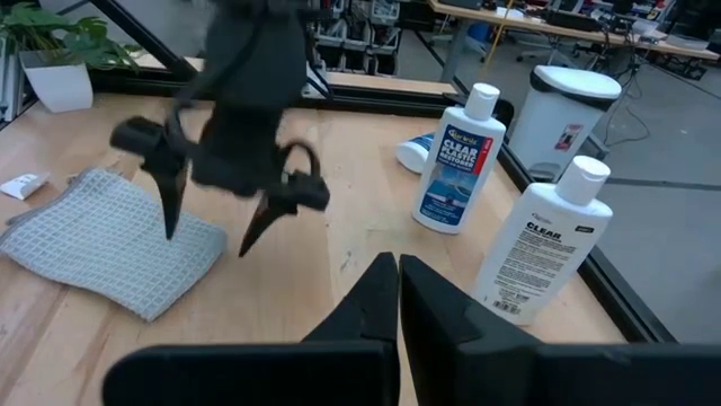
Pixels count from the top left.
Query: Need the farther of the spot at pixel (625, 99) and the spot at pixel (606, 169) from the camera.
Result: Of the pair the spot at pixel (625, 99) and the spot at pixel (606, 169), the one farther out is the spot at pixel (625, 99).
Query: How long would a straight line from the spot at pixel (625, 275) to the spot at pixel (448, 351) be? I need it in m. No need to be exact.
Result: Taking depth into account, the spot at pixel (625, 275) and the spot at pixel (448, 351) are 2.10 m apart.
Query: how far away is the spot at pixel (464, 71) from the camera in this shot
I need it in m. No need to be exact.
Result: Seen from the camera, the spot at pixel (464, 71) lies at a depth of 3.54 m.
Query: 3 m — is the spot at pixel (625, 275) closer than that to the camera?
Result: yes
